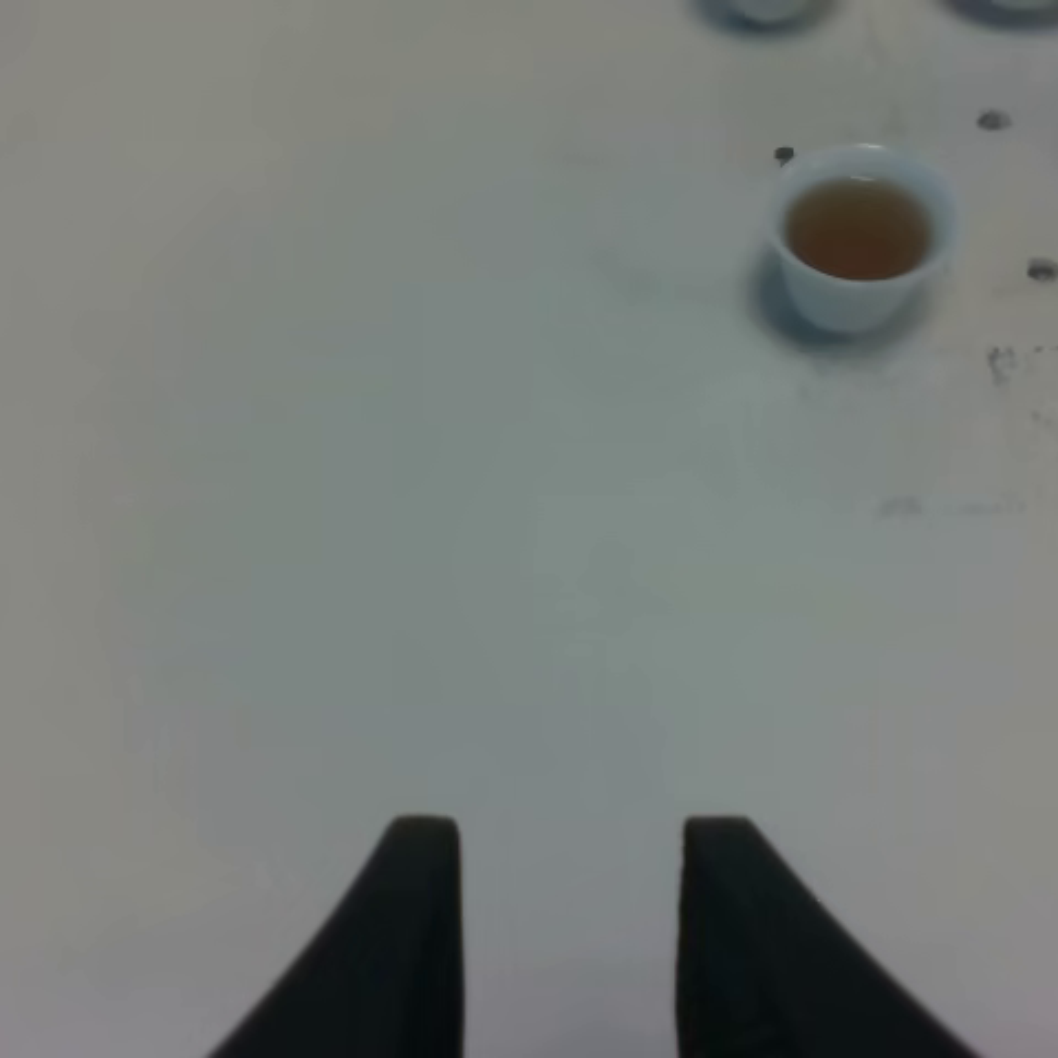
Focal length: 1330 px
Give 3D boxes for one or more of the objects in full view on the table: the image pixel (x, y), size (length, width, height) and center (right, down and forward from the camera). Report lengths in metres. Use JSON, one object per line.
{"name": "small white cup", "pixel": [834, 305], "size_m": [0.054, 0.051, 0.037], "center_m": [0.101, -0.085, 0.415]}
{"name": "brown object", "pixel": [860, 230], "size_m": [0.042, 0.024, 0.030], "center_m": [0.102, -0.088, 0.422]}

